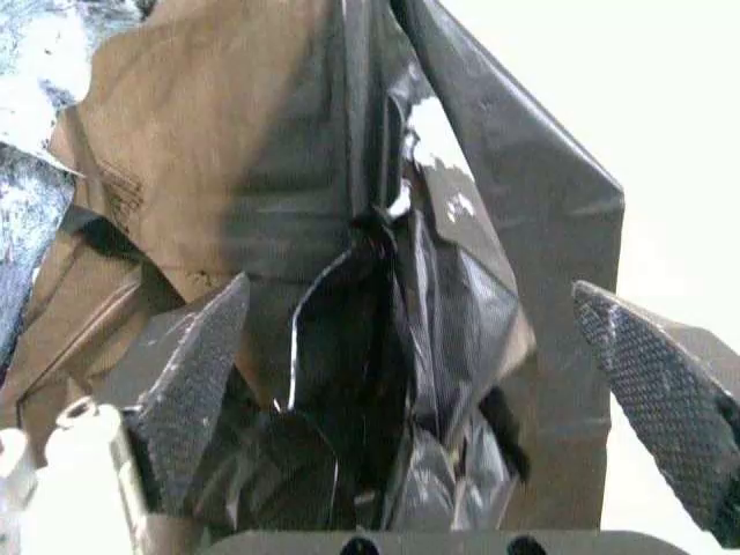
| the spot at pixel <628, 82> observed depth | 23.7 cm |
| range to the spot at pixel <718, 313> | 26.6 cm |
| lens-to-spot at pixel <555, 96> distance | 24.7 cm |
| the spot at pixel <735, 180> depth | 24.0 cm |
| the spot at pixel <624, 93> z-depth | 23.9 cm |
